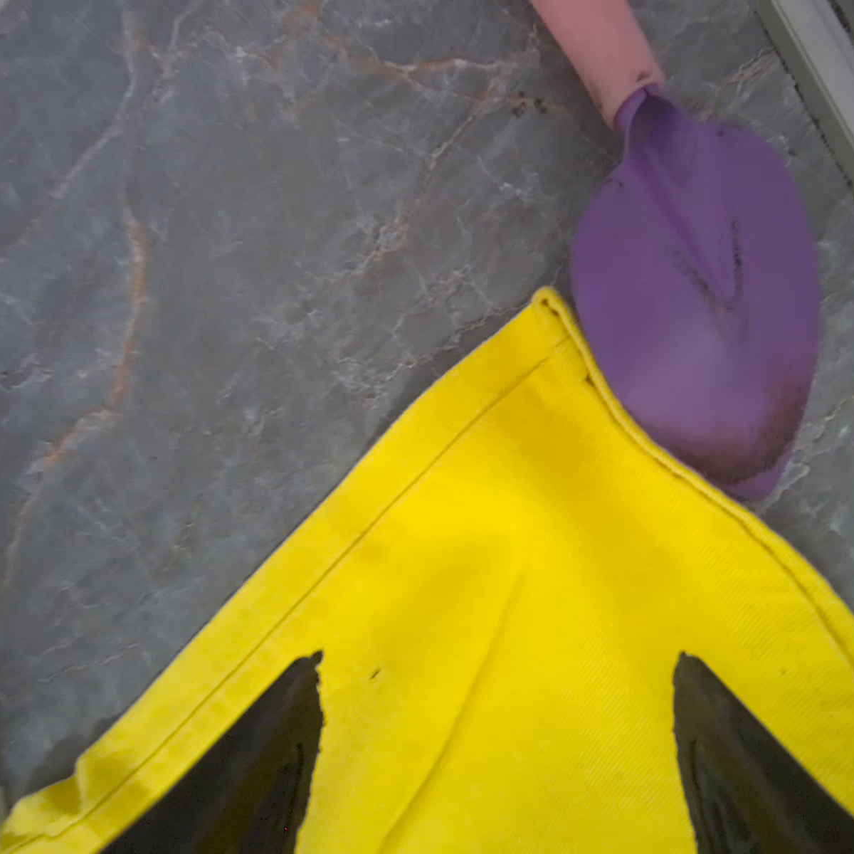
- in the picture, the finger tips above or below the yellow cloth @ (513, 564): below
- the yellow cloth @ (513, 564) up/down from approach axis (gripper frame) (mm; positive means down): 29
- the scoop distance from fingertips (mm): 111
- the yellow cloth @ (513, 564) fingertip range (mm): 73
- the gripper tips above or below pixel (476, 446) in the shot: below
